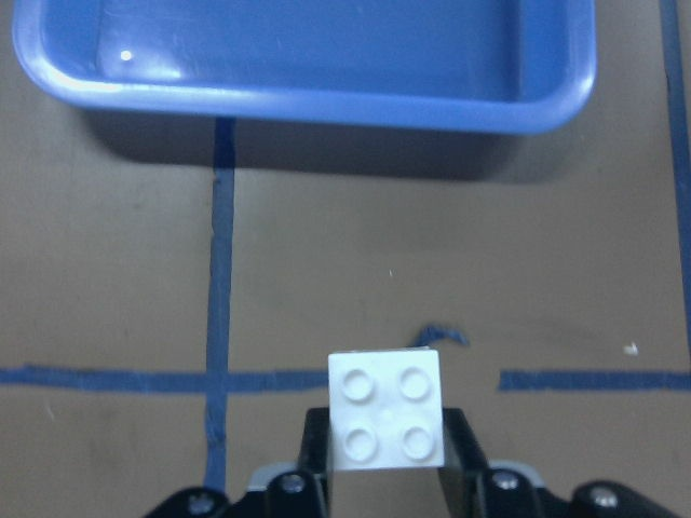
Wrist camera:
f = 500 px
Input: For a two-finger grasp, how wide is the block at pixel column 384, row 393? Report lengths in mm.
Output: The block at pixel column 384, row 393 has a width of 30 mm.
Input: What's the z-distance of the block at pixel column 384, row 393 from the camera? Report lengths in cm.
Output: The depth of the block at pixel column 384, row 393 is 13.8 cm.
